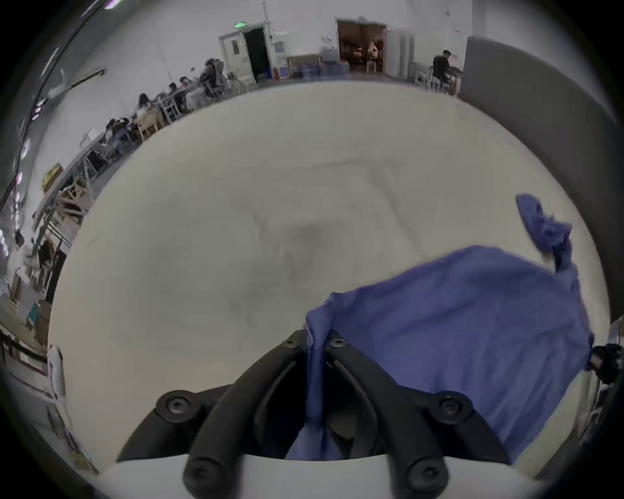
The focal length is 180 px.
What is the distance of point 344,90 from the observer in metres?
0.543

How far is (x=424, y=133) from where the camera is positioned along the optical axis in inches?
17.04

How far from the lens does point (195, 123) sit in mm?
581

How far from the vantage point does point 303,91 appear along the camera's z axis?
1.882ft

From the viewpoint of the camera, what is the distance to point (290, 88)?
628mm

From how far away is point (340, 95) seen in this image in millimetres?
520

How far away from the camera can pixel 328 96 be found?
1.703 feet

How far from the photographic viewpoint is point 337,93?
528mm
